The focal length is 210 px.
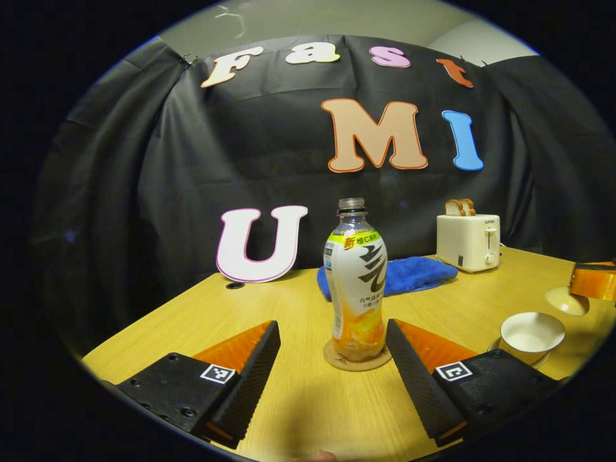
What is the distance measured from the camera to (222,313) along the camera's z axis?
14.18 inches

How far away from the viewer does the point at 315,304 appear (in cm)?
39.7

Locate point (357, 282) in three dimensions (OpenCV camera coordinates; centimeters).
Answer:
(4.2, 5.1, 17.1)

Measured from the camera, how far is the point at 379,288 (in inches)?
6.97

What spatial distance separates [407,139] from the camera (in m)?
0.633

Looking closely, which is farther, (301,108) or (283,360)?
(301,108)

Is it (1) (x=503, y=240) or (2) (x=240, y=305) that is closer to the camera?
(2) (x=240, y=305)

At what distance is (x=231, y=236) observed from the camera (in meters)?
0.632

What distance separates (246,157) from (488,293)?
0.828 metres

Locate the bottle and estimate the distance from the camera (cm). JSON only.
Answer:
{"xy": [356, 282], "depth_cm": 17.1}

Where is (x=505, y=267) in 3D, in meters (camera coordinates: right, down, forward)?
(0.548, 0.117, 0.365)

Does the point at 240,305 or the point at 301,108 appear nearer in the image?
the point at 240,305

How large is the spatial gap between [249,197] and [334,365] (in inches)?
24.61

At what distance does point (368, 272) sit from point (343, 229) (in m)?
0.049

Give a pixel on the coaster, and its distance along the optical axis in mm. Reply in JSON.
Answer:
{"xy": [359, 366], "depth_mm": 180}

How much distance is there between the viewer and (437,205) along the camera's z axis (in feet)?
2.115

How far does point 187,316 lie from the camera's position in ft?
1.095

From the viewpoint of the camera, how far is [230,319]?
1.109ft

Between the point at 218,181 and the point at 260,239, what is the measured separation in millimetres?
280
